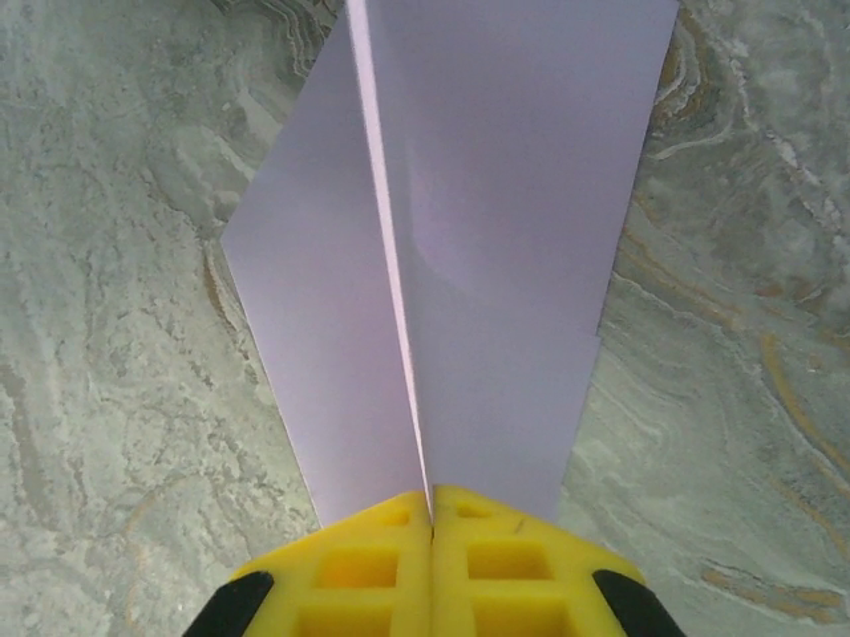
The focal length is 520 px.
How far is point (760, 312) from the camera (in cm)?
11.2
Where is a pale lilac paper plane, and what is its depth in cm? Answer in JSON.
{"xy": [506, 109], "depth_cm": 13.8}
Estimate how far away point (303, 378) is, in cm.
12.1
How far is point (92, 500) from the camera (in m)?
0.119
